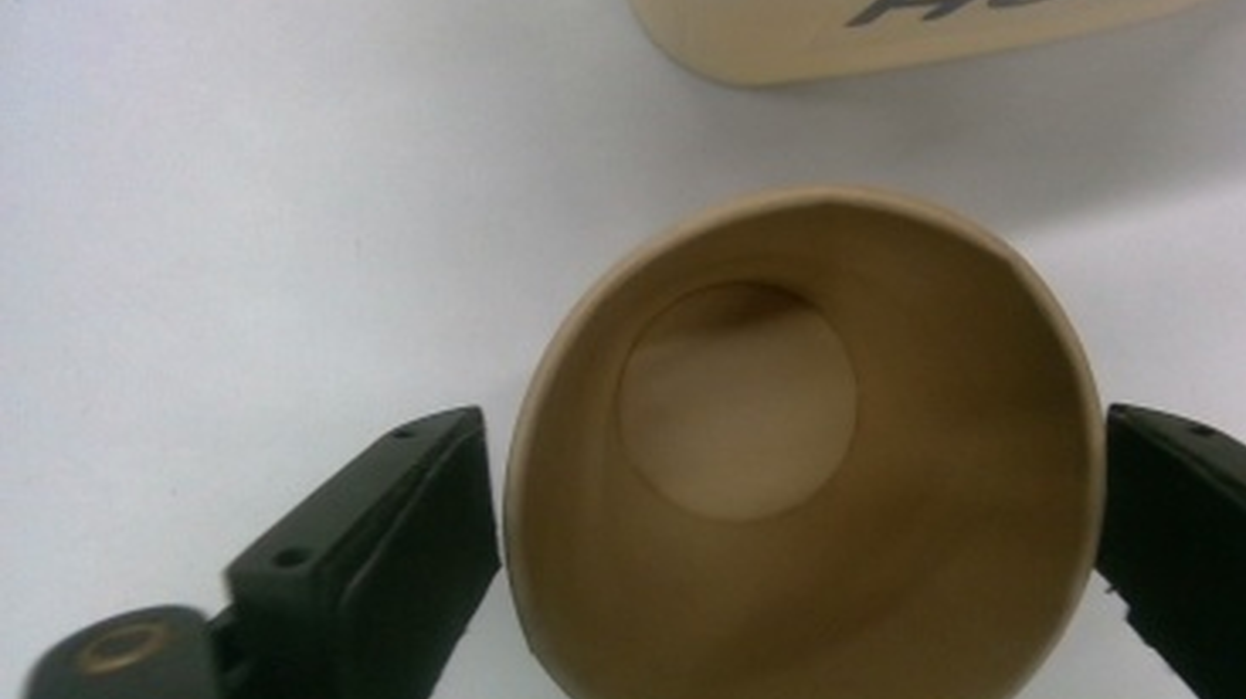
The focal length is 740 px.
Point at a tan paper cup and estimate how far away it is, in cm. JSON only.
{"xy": [799, 483], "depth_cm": 16.4}
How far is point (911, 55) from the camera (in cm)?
15.3
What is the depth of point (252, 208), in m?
0.15
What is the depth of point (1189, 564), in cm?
7.7
